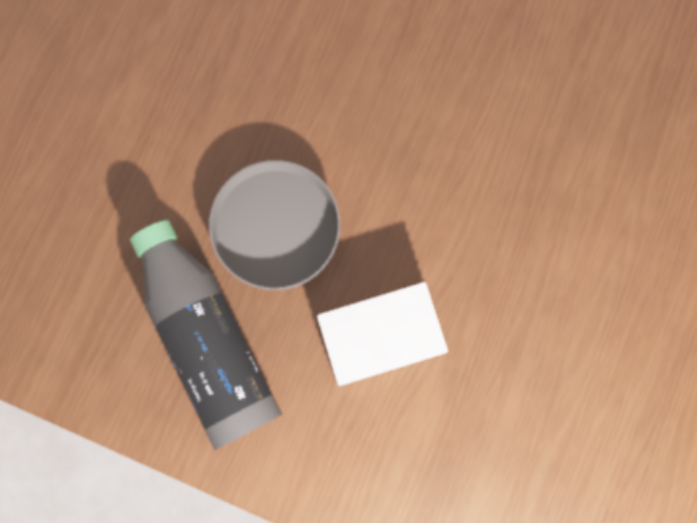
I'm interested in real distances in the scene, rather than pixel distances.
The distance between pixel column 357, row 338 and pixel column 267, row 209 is 11.9 cm.
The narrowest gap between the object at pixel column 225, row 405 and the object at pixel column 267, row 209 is 1.0 cm.
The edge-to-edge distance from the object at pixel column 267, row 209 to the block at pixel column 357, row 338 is 2.6 cm.
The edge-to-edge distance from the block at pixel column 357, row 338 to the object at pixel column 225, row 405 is 4.3 cm.
